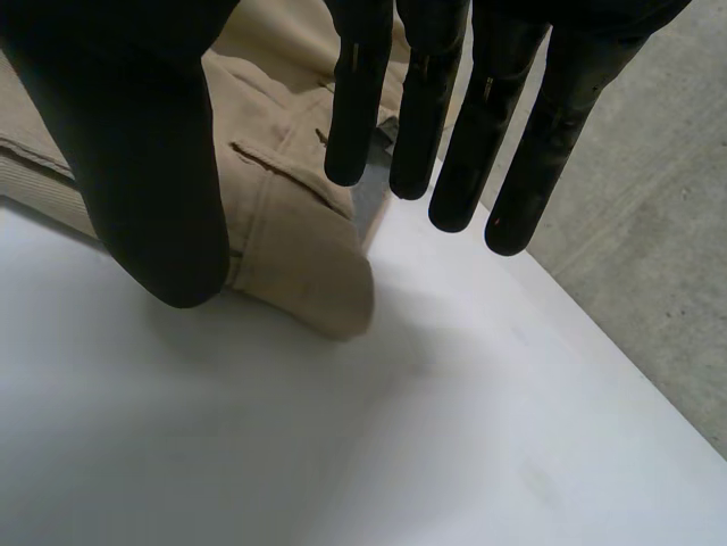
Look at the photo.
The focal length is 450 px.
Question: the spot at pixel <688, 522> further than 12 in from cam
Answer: nope

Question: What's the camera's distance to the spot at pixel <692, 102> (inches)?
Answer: 17.7 in

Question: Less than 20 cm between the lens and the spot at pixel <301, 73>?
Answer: nope

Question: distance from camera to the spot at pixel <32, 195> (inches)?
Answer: 4.2 in

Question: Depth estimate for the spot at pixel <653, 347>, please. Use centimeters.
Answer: 43.5 cm

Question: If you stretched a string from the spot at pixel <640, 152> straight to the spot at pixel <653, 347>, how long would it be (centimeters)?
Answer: 20.5 cm

